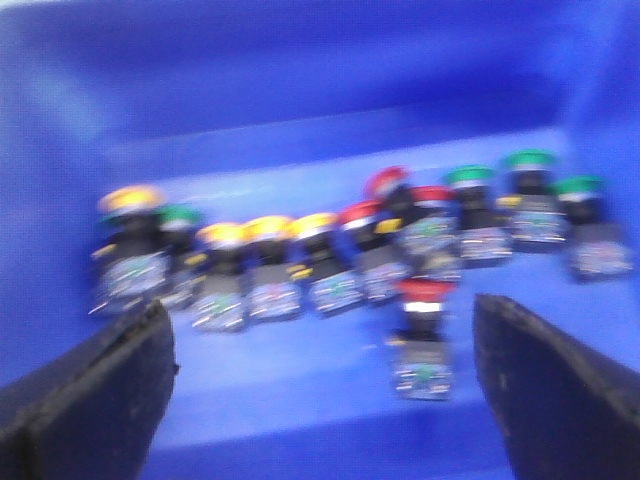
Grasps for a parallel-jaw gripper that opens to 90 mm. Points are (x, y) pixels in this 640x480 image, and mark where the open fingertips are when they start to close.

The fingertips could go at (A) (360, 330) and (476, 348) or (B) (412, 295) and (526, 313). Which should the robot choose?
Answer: A

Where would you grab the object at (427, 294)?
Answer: [[373, 340], [458, 345]]

